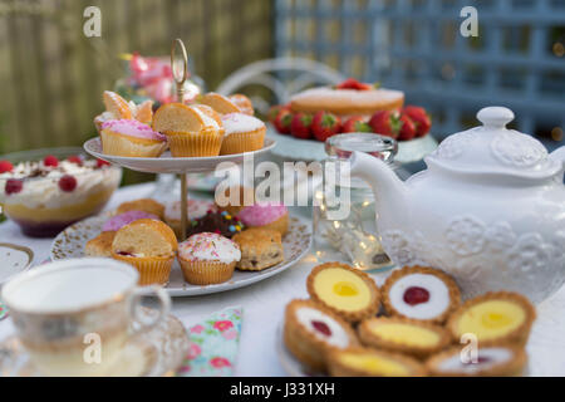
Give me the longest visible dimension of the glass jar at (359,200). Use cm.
13.0 centimeters.

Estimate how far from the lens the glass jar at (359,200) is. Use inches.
I'd say 33.1 inches.

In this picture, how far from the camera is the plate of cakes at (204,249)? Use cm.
Maybe 77.3 centimeters.

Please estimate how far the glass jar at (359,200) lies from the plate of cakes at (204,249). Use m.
Estimated: 0.172 meters.

